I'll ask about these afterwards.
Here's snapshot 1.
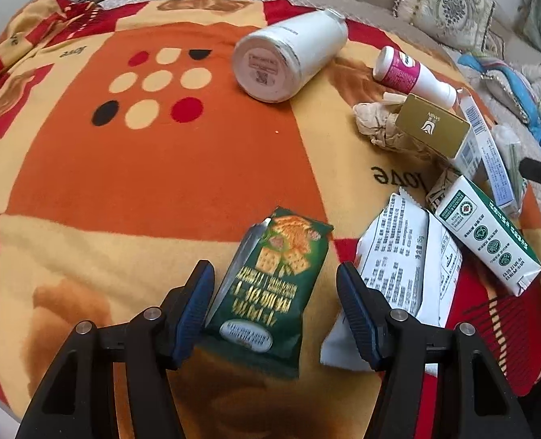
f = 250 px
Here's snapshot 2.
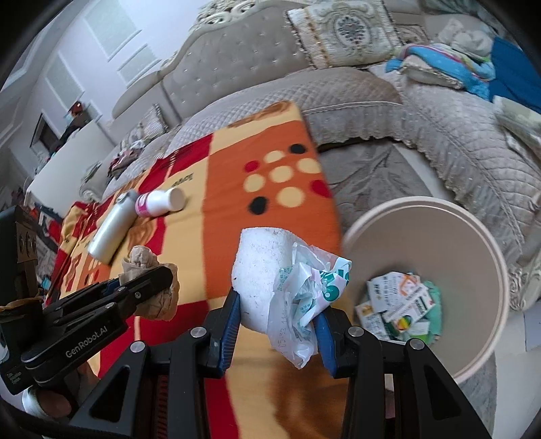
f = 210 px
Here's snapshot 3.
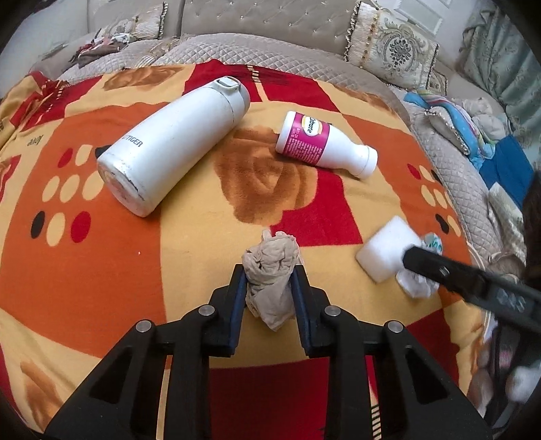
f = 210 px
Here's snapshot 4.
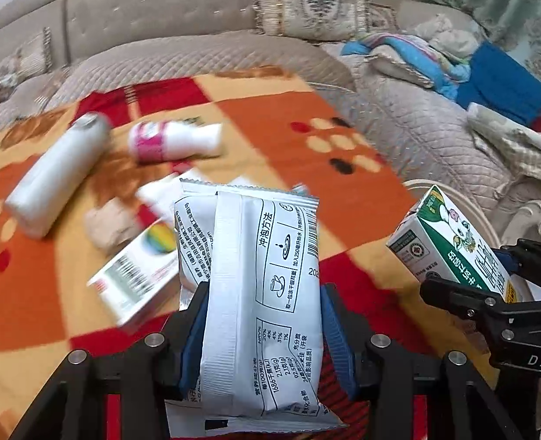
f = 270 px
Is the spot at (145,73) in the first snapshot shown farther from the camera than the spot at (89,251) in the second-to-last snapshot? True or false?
true

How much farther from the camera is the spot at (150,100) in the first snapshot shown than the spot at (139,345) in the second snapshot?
12.2 cm

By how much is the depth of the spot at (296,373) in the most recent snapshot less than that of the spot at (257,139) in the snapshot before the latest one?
13.9 cm

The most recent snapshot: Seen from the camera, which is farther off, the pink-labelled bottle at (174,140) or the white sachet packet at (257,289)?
the pink-labelled bottle

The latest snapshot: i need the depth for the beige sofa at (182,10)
about 106.4 cm

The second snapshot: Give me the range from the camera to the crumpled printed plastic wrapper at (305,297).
about 9.5 cm

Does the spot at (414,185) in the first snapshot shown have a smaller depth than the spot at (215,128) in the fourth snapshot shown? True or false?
true

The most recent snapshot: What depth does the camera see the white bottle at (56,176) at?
about 22.0 cm

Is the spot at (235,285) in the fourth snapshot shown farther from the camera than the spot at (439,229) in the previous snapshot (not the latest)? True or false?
false

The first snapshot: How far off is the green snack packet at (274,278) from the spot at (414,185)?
about 14.8 cm

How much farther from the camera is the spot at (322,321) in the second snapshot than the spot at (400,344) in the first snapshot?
2.5 cm

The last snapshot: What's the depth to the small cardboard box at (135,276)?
about 18.6 cm

